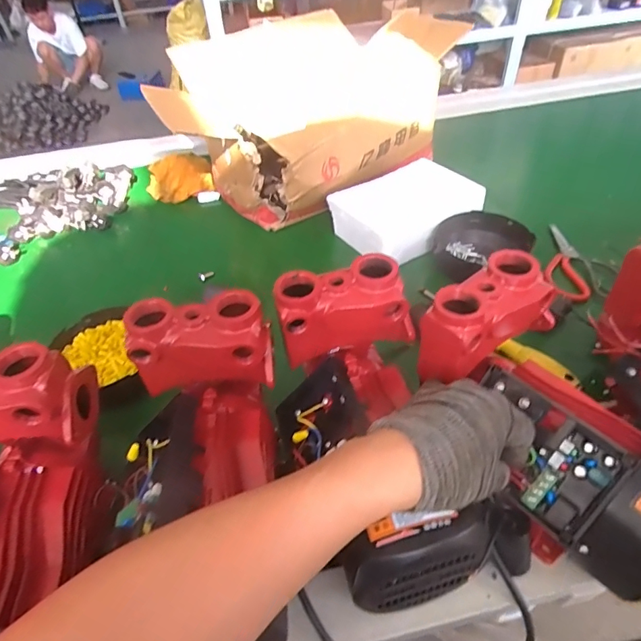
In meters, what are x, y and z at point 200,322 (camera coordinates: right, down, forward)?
(-0.101, 0.001, 0.373)

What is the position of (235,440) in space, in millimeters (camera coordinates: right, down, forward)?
(-76, 107, 396)

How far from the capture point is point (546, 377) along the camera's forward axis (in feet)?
1.389

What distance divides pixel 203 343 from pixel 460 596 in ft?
1.041

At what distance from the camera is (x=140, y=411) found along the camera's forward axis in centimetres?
54.1

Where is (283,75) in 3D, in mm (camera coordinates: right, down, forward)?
(-74, -489, 886)

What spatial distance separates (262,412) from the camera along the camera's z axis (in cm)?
42.1

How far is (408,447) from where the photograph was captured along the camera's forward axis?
0.285 meters

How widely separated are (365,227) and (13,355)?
1.648 feet

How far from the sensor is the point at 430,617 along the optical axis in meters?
0.392

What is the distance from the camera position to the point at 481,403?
30.6 centimetres

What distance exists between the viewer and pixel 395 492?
0.882ft

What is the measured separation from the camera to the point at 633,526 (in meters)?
0.320

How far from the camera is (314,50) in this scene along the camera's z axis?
929mm

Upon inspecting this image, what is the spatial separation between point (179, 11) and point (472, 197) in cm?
217.1

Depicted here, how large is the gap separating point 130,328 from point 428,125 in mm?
728

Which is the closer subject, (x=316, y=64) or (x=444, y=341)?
(x=444, y=341)

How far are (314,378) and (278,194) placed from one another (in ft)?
1.309

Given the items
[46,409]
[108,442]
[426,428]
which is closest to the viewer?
[426,428]

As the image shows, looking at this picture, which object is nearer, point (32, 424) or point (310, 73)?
point (32, 424)

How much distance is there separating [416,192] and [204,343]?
1.738 feet

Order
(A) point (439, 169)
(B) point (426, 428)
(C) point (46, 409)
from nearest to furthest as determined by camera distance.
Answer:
(B) point (426, 428), (C) point (46, 409), (A) point (439, 169)

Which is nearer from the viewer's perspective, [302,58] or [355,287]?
[355,287]
